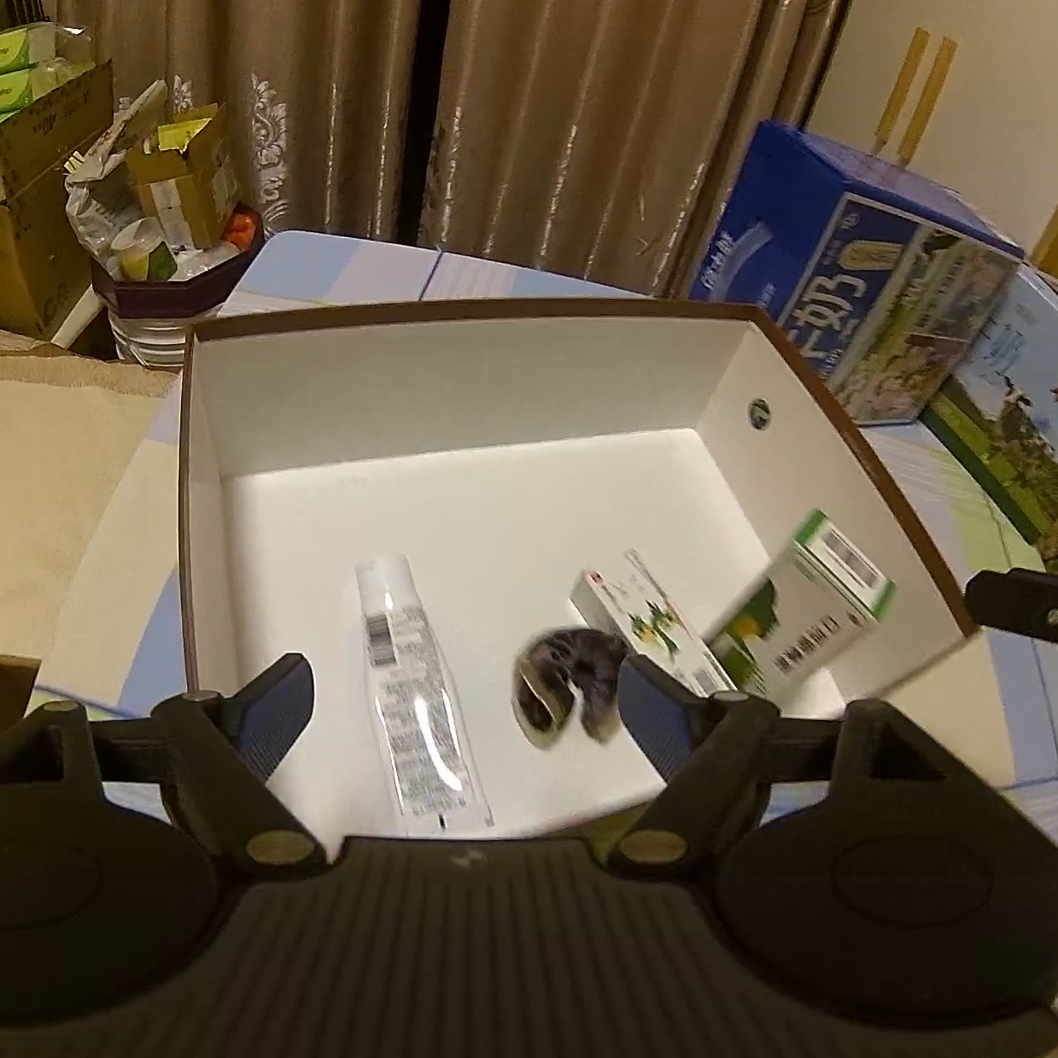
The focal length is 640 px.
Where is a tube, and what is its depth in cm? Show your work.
Position in the image: (416, 686)
Edge pixels: (374, 709), (451, 686)
Apparent size = sqrt((451 - 374)^2 + (709 - 686)^2) = 80 px
True size ≈ 3.9 cm
Depth = focal length * true size / apparent size = 640 * 3.9 / 80 = 31.2 cm
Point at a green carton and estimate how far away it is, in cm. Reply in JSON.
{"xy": [799, 610], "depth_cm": 26.4}
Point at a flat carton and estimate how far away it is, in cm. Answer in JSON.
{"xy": [645, 630], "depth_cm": 31.7}
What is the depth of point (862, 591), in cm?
24.0
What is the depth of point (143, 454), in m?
0.368
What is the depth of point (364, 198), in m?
1.379
